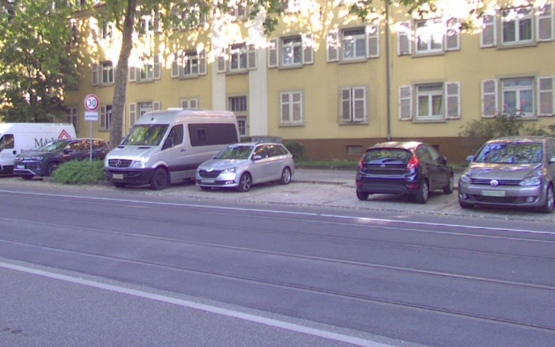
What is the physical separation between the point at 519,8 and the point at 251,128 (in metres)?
13.5

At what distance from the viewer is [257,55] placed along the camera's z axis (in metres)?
31.3

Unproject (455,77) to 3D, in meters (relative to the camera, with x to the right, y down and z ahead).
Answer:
(7.62, -4.15, 26.85)

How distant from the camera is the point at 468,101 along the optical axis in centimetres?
2665

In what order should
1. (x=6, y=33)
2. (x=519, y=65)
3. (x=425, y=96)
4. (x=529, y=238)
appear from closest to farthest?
(x=529, y=238), (x=519, y=65), (x=425, y=96), (x=6, y=33)

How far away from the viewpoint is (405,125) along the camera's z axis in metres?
28.0

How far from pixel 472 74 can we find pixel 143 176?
15887mm

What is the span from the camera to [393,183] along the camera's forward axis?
48.4ft

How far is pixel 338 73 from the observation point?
96.3 ft

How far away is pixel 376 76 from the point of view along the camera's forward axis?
1120 inches

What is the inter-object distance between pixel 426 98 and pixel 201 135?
12490mm

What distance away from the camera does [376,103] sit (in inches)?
1123

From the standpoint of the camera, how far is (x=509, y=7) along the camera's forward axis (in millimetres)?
25751

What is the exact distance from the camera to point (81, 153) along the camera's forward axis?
23.3m

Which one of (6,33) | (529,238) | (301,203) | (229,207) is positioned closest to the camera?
(529,238)

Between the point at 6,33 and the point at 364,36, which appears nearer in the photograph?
the point at 364,36

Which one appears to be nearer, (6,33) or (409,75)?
(409,75)

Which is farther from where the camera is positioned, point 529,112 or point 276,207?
point 529,112

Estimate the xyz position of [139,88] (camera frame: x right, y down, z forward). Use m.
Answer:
(-8.71, -5.20, 35.64)

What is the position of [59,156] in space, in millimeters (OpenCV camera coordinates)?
(-8724, -612, 22183)

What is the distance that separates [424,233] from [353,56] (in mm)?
20725

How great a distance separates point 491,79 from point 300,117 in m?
8.87

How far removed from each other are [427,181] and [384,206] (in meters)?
1.41
